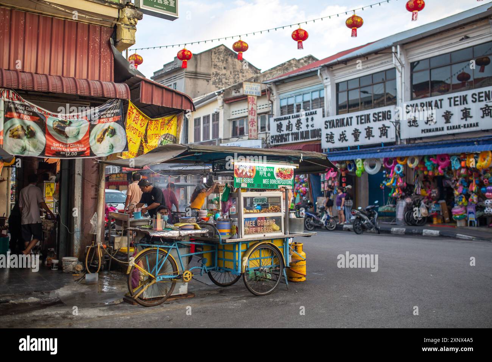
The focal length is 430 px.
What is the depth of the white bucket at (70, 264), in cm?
843.0
